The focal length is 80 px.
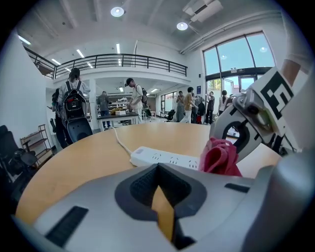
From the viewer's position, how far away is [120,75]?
2.765 meters

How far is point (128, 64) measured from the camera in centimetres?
295.7

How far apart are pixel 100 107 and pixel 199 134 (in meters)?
3.477

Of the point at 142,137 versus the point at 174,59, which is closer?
the point at 142,137

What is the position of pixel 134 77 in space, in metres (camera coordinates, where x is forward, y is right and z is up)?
(3.038, -1.042, 2.238)

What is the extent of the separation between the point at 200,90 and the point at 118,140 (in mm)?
4843

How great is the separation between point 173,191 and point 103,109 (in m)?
3.451

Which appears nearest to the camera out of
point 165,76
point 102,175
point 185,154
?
point 102,175

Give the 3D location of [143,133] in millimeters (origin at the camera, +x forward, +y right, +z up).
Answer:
(428, -79, -42)

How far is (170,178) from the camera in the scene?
76 millimetres

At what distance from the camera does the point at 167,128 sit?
0.519 metres

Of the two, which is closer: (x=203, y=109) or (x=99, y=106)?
(x=99, y=106)

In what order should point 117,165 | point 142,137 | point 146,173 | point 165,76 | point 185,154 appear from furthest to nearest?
point 165,76
point 142,137
point 185,154
point 117,165
point 146,173

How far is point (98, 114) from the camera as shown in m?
2.967

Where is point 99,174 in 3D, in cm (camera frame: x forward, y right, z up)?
(14.0, -14.2, -12.0)

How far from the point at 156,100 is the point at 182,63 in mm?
3386

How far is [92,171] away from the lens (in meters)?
0.144

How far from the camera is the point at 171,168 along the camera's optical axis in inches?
3.33

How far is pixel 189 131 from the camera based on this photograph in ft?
1.460

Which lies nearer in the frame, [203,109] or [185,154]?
[185,154]

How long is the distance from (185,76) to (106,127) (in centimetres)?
510.1

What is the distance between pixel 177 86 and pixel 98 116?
5334 millimetres

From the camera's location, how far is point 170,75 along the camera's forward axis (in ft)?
11.899
